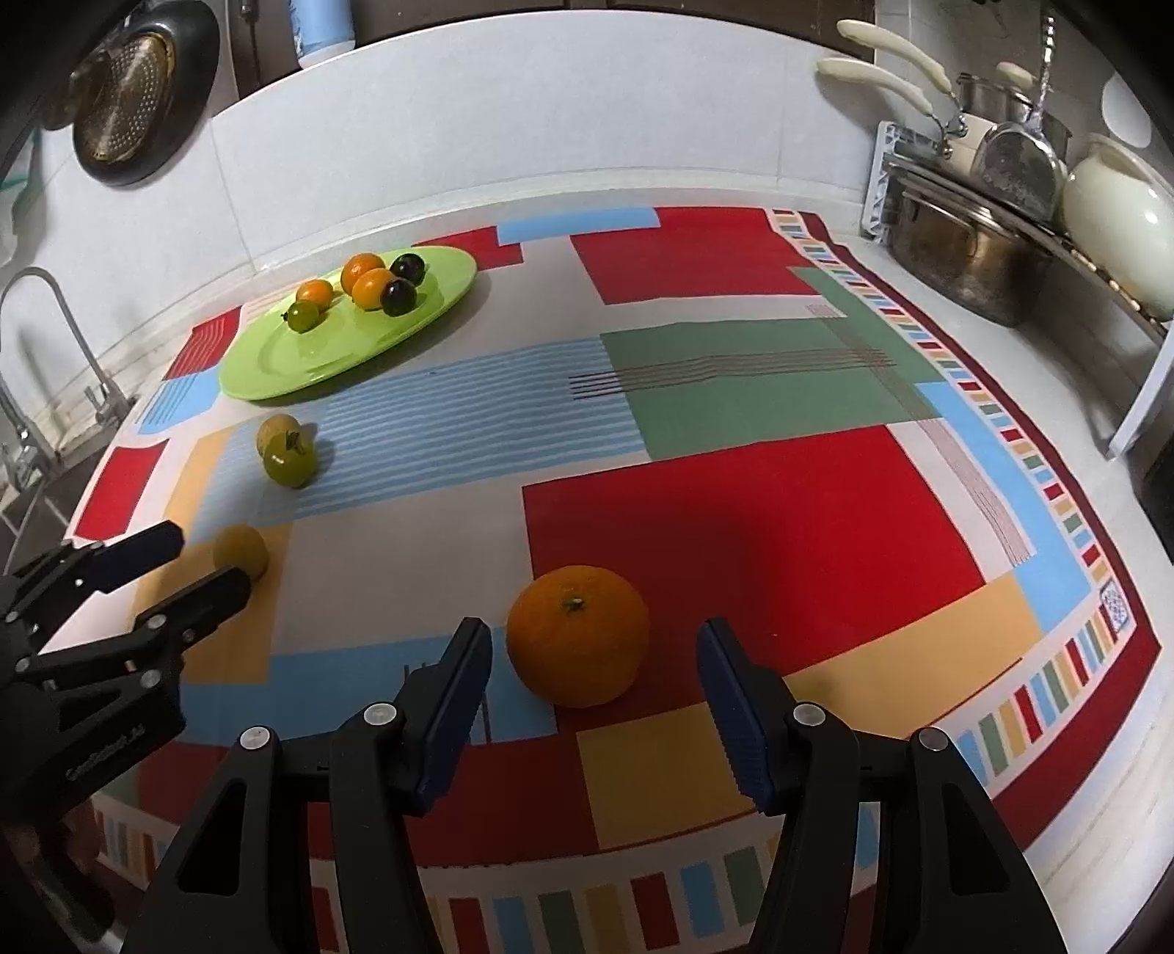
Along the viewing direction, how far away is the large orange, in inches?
4.3 inches.
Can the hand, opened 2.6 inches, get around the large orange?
Yes.
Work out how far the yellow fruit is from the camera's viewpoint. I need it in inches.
5.8 inches.
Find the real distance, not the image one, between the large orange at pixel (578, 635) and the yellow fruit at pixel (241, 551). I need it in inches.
5.9 inches.
